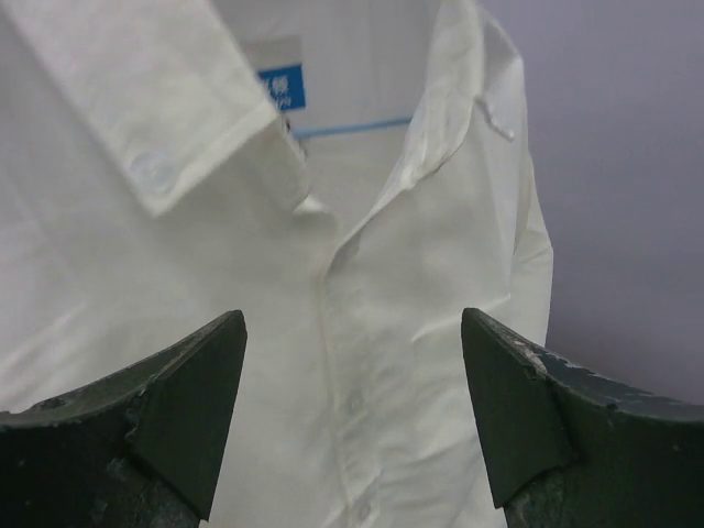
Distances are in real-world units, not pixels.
(1) Calculate the distance from the point at (x=534, y=74) to the point at (x=439, y=304).
Solution: 17.7 inches
(2) How far away does the point at (x=439, y=304) sit from the point where this was shot?
Solution: 10.2 inches
(3) The point at (x=534, y=74) and the point at (x=61, y=61): which one is nearer to the camera?
Solution: the point at (x=61, y=61)
(4) Can you tell how far the point at (x=554, y=327) is from the camera?
Solution: 26.2 inches
(5) Which has the larger distance to the camera, the point at (x=669, y=118) or the point at (x=329, y=421)?
Solution: the point at (x=669, y=118)
(6) The point at (x=158, y=206) — depth?
Solution: 4.8 inches
(7) So how far is the point at (x=554, y=327) from the point at (x=61, y=61)?
Solution: 27.2 inches
